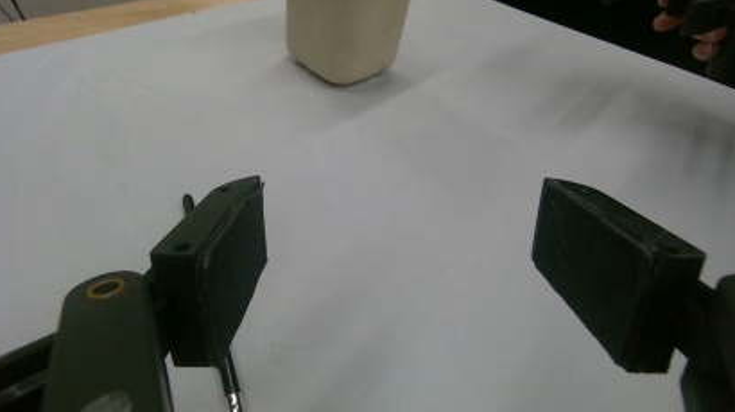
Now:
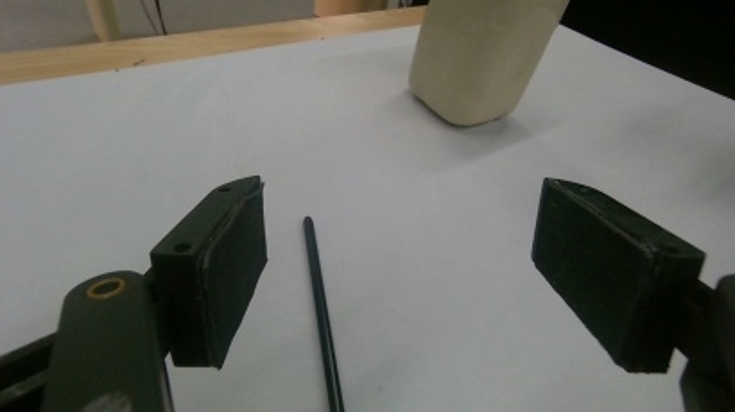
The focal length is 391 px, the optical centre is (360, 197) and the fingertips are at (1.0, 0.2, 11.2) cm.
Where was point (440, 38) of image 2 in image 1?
out of view
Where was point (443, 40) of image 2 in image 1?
[309, 0]
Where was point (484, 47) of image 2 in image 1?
[348, 2]
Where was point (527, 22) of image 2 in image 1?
out of view
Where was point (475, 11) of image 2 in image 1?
out of view
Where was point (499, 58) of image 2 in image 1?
[365, 11]
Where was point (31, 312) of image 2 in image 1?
out of view
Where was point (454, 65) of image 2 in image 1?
[324, 24]
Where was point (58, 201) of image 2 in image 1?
out of view
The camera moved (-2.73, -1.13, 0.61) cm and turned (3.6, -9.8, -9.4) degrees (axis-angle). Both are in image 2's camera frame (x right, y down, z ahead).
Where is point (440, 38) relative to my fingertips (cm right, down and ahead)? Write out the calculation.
Match in image 1: out of view, so can't triangulate
Estimated depth ≈ 30.0 cm
Right of the camera = (x - centre x) × depth / focal length = (440 - 360) × 30.0 / 391 = 6.1 cm
Down from the camera = (y - centre y) × depth / focal length = (38 - 197) × 30.0 / 391 = -12.2 cm
From the fingertips = (right, down, depth) - fingertips = (6.1, -12.2, 30.0) - (1.0, 0.2, 11.2) = (5.1, -12.4, 18.8) cm
Would the fingertips close on that exact spot? no
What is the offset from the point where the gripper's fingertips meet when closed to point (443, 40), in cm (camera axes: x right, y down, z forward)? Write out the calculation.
Match in image 1: (309, 0)
Lens distortion: small
With the camera's turn undone = (309, 0) rotated by (-3.6, 9.8, 9.4) degrees = (406, 30)
Parallax in x = 406 - 443 = -37 px
Pixels from centre = 406 - 360 = 46 px
Depth = (focal length × move right - pixels from centre × move ahead) / parallax = (391 × (-2.73) - 46 × 0.61) / (-37) = (-1067.43 - 28.06) / (-37) = -1095.49 / (-37) = 29.6 cm
Right of the camera = (x - centre x) × depth / focal length = (443 - 360) × 29.6 / 391 = 6.3 cm
Down from the camera = (y - centre y) × depth / focal length = (40 - 197) × 29.6 / 391 = -11.9 cm
From the fingertips = (right, down, depth) - fingertips = (6.3, -11.9, 29.6) - (1.0, 0.2, 11.2) = (5.3, -12.1, 18.4) cm
Would the fingertips close on that exact spot? no
